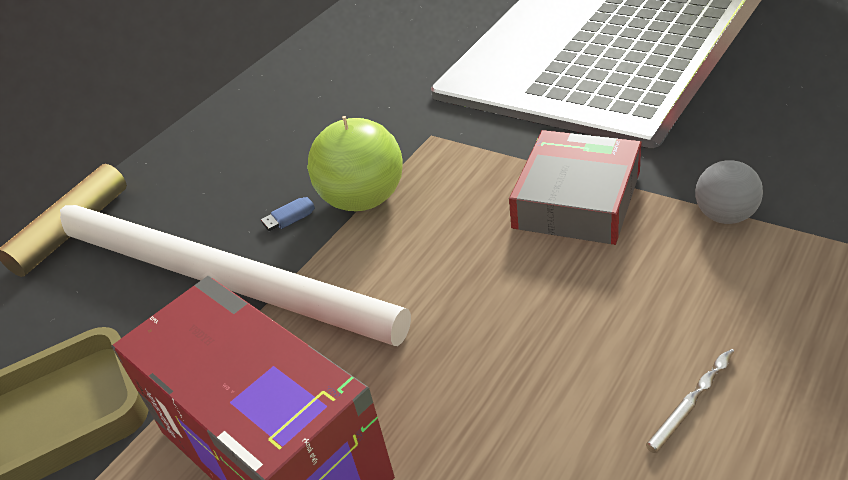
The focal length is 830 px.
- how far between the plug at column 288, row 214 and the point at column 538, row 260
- 19.5 centimetres.
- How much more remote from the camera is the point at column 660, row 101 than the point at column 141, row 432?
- 16.6 centimetres.
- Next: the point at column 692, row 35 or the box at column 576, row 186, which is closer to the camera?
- The box at column 576, row 186.
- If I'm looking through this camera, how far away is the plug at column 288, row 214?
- 63.0 centimetres.
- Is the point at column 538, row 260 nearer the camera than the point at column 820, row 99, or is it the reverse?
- The point at column 538, row 260.
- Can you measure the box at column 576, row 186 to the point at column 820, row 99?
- 24.2 centimetres.
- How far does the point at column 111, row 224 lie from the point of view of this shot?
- 61.9 centimetres.
